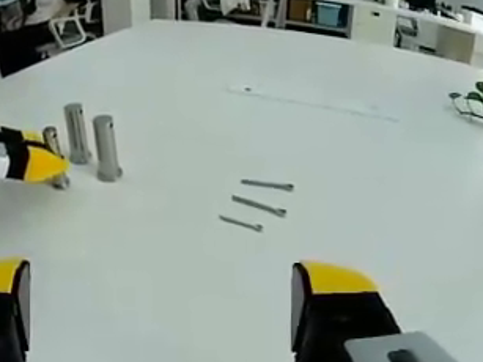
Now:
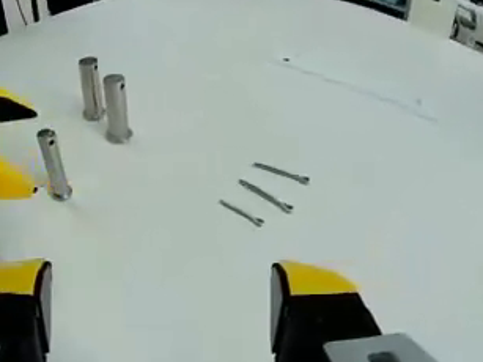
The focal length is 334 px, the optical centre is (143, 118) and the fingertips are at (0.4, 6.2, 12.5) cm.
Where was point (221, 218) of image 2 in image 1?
[222, 231]
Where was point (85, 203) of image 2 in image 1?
[86, 234]
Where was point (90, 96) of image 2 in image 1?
[76, 141]
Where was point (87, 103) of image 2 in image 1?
[73, 148]
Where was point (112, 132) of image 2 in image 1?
[103, 172]
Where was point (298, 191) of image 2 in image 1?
[286, 197]
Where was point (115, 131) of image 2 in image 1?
[106, 170]
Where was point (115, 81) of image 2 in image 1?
[104, 121]
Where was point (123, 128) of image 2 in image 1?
[114, 166]
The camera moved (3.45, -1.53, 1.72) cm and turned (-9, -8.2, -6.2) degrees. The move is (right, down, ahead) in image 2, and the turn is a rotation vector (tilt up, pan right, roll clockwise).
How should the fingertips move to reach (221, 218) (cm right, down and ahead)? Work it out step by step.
In image 1: (222, 231)
Lens distortion: small
With the camera's turn undone = (222, 231) rotated by (9, 8.2, 6.2) degrees = (260, 189)
Shift in x = 260 - 221 = 39 px
Pixels from centre = 260 - 143 = 117 px
Depth = (focal length * move right - pixels from centre * move ahead) / shift = (334 * 3.45 - 117 * 1.72) / 39 = (1152.3 - 201.24) / 39 = 951.06 / 39 = 24.4 cm
Right of the camera: about 6.0 cm
Down from the camera: about 7.7 cm
From the fingertips = (right, down, depth) - fingertips = (6.0, 7.7, 24.4) - (0.4, 6.2, 12.5) = (5.6, 1.5, 11.9) cm
Between the fingers? no
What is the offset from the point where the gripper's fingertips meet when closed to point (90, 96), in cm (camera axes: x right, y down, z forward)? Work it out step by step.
In image 1: (76, 141)
Lens distortion: small
With the camera's turn undone = (76, 141) rotated by (9, 8.2, 6.2) degrees = (125, 84)
Shift in x = 125 - 90 = 35 px
Pixels from centre = 125 - 143 = -18 px
Depth = (focal length * move right - pixels from centre * move ahead) / shift = (334 * 3.45 - (-18) * 1.72) / 35 = (1152.3 - (-30.96)) / 35 = 1183.26 / 35 = 33.8 cm
Right of the camera = (x - centre x) * depth / focal length = (90 - 143) * 33.8 / 334 = -5.4 cm
Down from the camera = (y - centre y) * depth / focal length = (96 - 118) * 33.8 / 334 = -2.2 cm
From the fingertips = (right, down, depth) - fingertips = (-5.4, -2.2, 33.8) - (0.4, 6.2, 12.5) = (-5.8, -8.4, 21.3) cm
Between the fingers? no
